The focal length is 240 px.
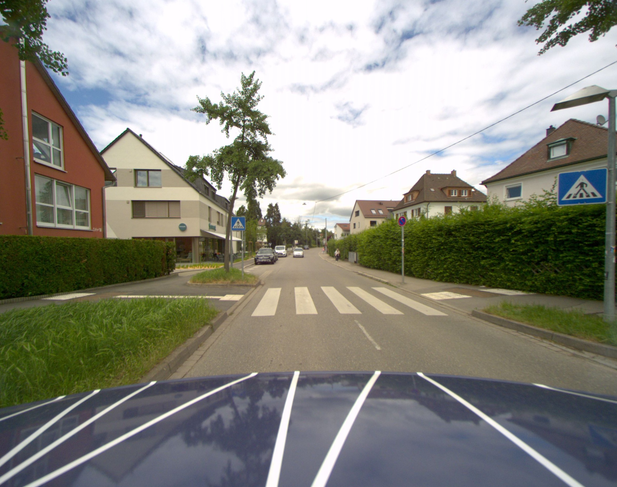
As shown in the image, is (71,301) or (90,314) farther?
(71,301)

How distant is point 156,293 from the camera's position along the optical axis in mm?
8440

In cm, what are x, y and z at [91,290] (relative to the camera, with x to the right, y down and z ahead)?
(-768, 166, 800)

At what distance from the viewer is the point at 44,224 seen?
33.5 ft

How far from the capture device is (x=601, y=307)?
622 centimetres

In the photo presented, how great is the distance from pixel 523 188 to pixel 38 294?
101 ft

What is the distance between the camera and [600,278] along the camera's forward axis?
21.0 ft

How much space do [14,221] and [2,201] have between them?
770 mm

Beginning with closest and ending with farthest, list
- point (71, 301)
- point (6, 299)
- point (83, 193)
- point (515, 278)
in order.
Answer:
point (6, 299)
point (71, 301)
point (515, 278)
point (83, 193)

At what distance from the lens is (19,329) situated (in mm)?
3621

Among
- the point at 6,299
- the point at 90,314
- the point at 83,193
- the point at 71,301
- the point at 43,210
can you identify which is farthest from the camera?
the point at 83,193

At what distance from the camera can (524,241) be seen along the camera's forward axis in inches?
300

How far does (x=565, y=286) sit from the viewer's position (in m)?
6.95

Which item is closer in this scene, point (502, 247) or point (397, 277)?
point (502, 247)

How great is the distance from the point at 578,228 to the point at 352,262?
1837 cm

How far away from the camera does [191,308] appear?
15.6 feet

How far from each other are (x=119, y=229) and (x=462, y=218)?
26.8 metres

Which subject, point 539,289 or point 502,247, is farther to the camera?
point 502,247

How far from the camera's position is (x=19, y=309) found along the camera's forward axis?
5991mm

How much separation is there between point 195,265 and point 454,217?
18.7 m

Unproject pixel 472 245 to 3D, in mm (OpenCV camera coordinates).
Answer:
(5922, 109, 9038)

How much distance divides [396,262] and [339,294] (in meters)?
6.54

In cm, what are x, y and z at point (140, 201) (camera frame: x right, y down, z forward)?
(-1614, -402, 2226)
